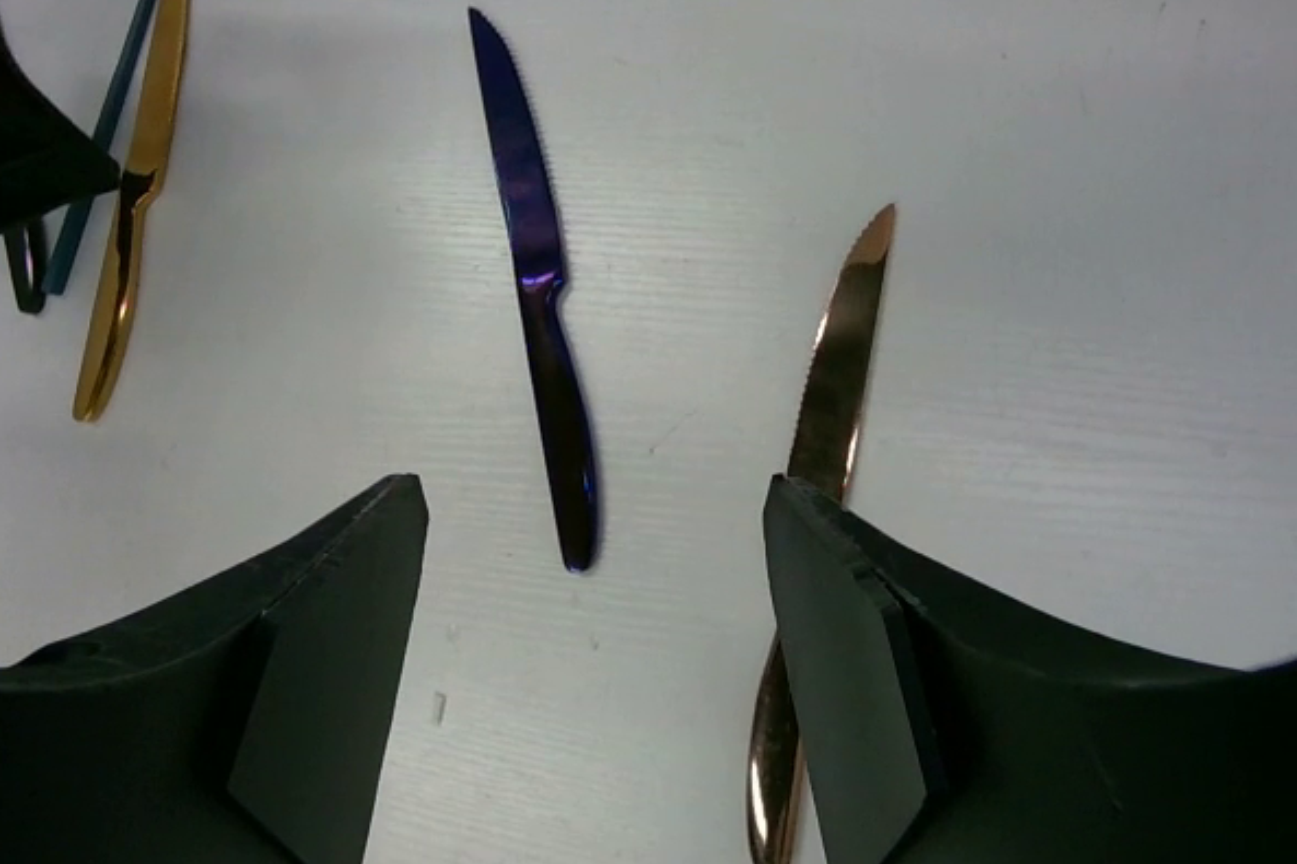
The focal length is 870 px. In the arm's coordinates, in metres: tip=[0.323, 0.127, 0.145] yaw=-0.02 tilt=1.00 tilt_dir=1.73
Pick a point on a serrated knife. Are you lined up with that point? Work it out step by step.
Serrated knife: at (521, 176)
Going straight down, the gripper lands at: (717, 489)
Error right in the image ≈ -0.067 m
Error up in the image ≈ 0.114 m
Image right, in the arm's axes = (cos(yaw), sin(yaw)) = (cos(-0.02), sin(-0.02)) = (1.000, -0.020)
Image up, in the arm's axes = (-sin(yaw), cos(yaw)) = (0.020, 1.000)
Move = error right × image right + error up × image up = -0.067 × (1.000, -0.020) + 0.114 × (0.020, 1.000) = (-0.065, 0.115) m
Target = tip + move = (0.323, 0.127) + (-0.065, 0.115) = (0.258, 0.242) m
Distance to move = √((-0.065)² + 0.115²) = 0.132 m
Lined up (within 0.02 m)? 0.132 ≥ 0.02, so no
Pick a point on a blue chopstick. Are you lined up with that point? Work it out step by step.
Blue chopstick: at (75, 224)
Going straight down, the gripper lands at: (717, 489)
Error right in the image ≈ -0.276 m
Error up in the image ≈ 0.116 m
Image right, in the arm's axes = (cos(yaw), sin(yaw)) = (cos(-0.02), sin(-0.02)) = (1.000, -0.020)
Image up, in the arm's axes = (-sin(yaw), cos(yaw)) = (0.020, 1.000)
Move = error right × image right + error up × image up = -0.276 × (1.000, -0.020) + 0.116 × (0.020, 1.000) = (-0.274, 0.122) m
Target = tip + move = (0.323, 0.127) + (-0.274, 0.122) = (0.049, 0.249) m
Distance to move = √((-0.274)² + 0.122²) = 0.300 m
Lined up (within 0.02 m)? 0.300 ≥ 0.02, so no
